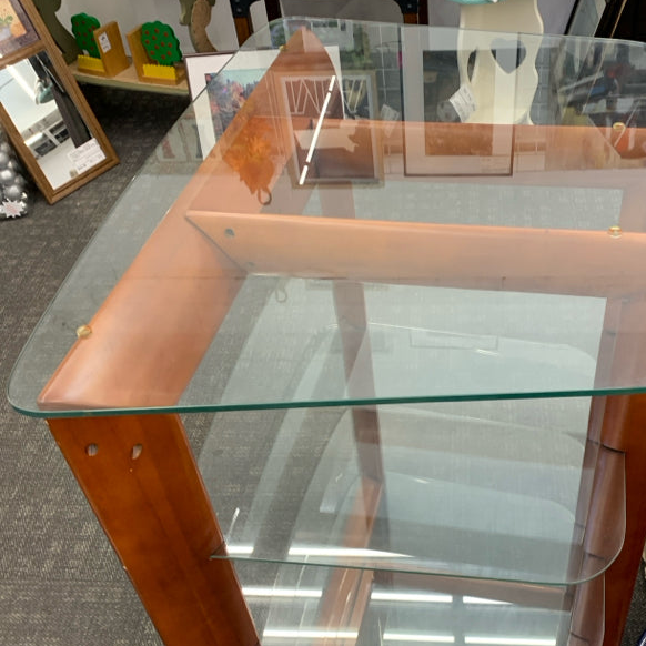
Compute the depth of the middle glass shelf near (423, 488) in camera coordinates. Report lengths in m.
1.78 m
